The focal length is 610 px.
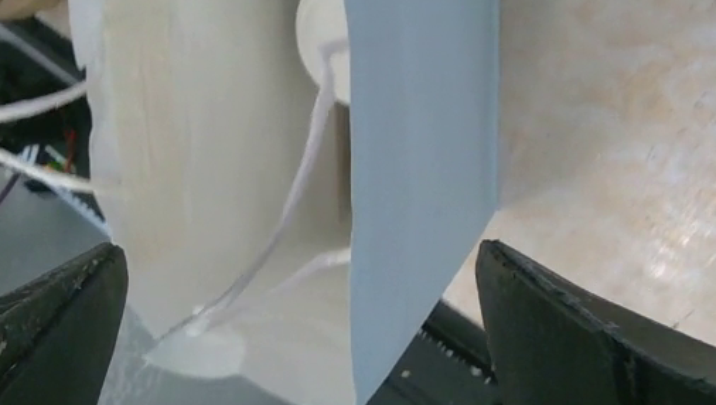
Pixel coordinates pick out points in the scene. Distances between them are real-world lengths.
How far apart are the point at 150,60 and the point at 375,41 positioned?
123mm

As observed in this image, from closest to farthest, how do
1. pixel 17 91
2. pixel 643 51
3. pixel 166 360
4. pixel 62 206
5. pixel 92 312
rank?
pixel 92 312 < pixel 166 360 < pixel 643 51 < pixel 17 91 < pixel 62 206

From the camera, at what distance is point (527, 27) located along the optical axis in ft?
1.40

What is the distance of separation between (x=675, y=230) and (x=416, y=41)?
0.27 m

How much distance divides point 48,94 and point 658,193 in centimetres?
55.7

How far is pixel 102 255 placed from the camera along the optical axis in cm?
12.8

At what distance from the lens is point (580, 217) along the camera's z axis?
1.472 feet

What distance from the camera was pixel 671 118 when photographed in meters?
0.41

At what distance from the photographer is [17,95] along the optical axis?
1.867 ft

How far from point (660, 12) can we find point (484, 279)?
0.33 m

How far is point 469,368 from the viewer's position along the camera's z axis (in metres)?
0.51

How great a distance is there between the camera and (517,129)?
448 mm

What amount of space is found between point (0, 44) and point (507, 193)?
1.794 feet

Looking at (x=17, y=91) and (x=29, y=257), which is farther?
(x=29, y=257)

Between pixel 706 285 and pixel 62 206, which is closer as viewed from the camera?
pixel 706 285

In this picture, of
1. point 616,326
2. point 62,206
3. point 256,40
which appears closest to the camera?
point 616,326

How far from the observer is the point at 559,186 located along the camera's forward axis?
0.45 metres

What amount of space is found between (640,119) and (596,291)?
0.13 metres

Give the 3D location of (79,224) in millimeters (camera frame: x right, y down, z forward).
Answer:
(-300, 24, 641)

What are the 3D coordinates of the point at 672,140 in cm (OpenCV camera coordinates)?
(20.6, -4.1, 41.3)

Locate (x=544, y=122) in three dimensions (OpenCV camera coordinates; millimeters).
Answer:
(131, -57, 441)

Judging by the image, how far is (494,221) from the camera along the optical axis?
1.553ft
